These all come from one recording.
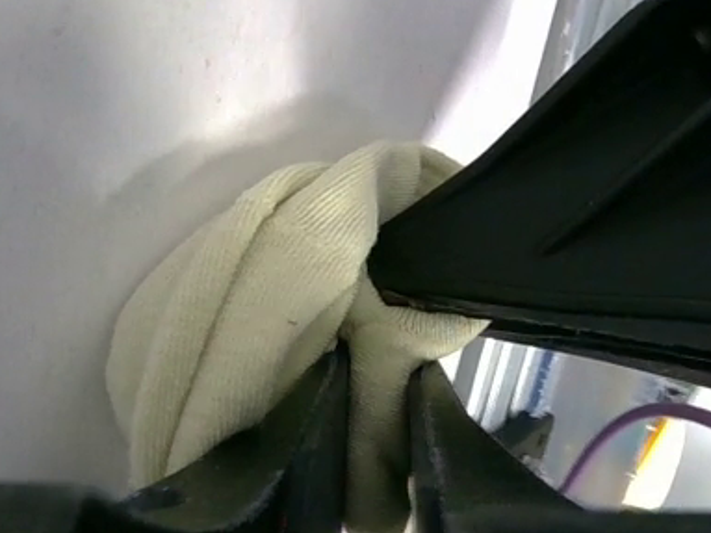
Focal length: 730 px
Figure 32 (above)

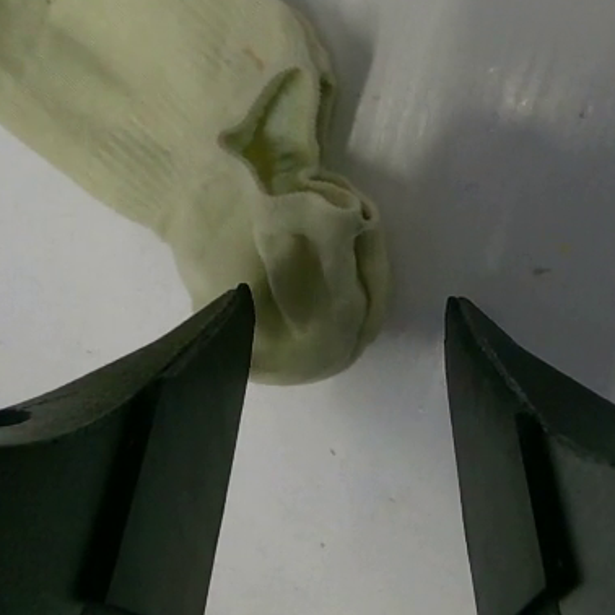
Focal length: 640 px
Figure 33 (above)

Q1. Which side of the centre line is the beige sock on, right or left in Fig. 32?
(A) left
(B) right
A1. (A)

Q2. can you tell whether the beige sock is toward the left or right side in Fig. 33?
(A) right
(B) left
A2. (B)

